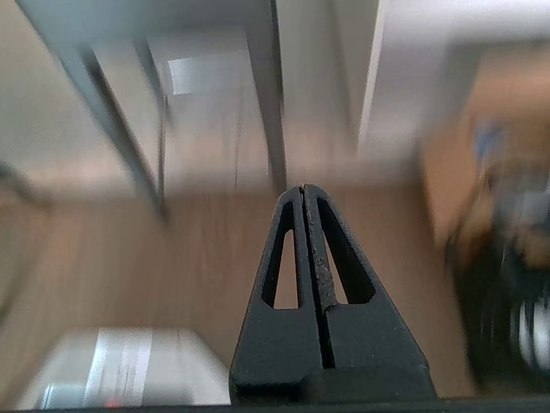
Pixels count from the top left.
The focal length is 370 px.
**Does the camera see the surface at 133,92 at a greater distance than the surface at 545,82?
[A] Yes
[B] No**
[A] Yes

**I'm trying to figure out if the surface at 227,212 or the surface at 182,94 is closer to the camera. Which?
[A] the surface at 182,94
[B] the surface at 227,212**
[B] the surface at 227,212

**Between the surface at 295,136 and the surface at 409,190, what's closest to the camera?
[A] the surface at 409,190
[B] the surface at 295,136**
[A] the surface at 409,190

**Depth estimate for the surface at 183,233, please.
[A] 395 millimeters
[B] 646 millimeters
[C] 1057 millimeters**
[C] 1057 millimeters

